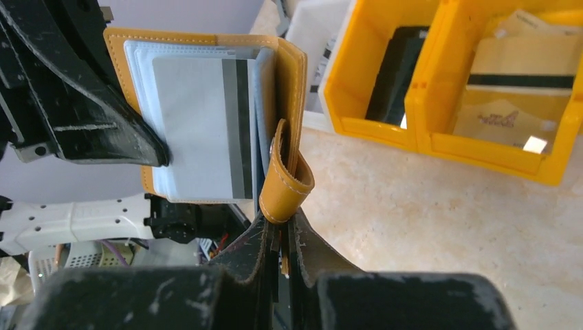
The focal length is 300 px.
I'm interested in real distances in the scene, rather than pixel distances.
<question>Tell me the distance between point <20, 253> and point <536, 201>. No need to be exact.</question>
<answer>61 centimetres.</answer>
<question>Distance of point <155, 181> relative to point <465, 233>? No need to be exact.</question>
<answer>29 centimetres.</answer>
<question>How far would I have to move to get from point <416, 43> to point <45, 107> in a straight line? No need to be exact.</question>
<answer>39 centimetres.</answer>
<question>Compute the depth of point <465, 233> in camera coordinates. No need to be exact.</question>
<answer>30 centimetres.</answer>
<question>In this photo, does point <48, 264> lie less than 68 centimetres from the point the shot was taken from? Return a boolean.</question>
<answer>False</answer>
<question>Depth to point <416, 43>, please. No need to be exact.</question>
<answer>38 centimetres.</answer>
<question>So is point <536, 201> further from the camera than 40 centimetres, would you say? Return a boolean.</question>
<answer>False</answer>
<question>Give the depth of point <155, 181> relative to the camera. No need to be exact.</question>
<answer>18 centimetres.</answer>
